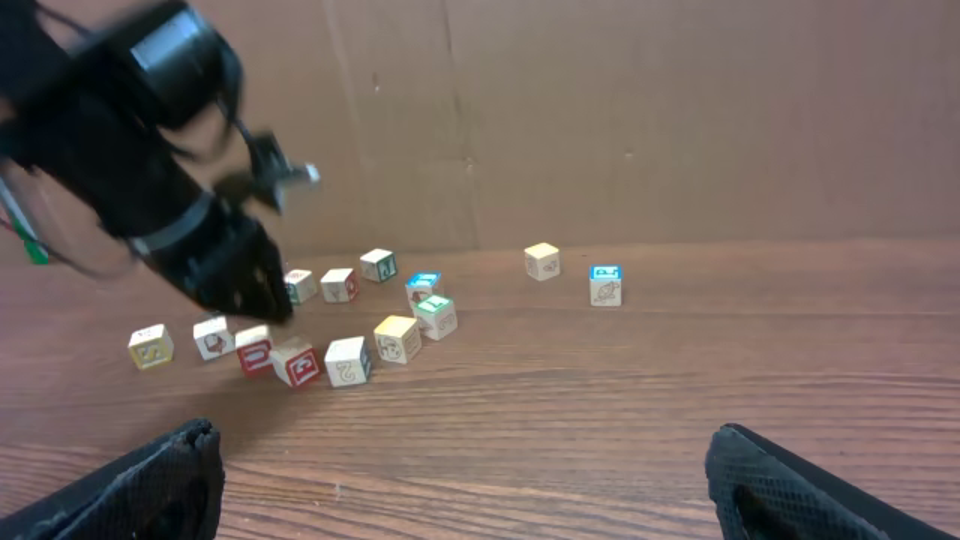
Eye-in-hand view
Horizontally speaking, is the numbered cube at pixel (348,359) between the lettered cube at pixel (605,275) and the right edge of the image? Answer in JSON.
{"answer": "no"}
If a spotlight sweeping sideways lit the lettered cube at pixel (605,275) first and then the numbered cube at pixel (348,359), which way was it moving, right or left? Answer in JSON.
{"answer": "left"}
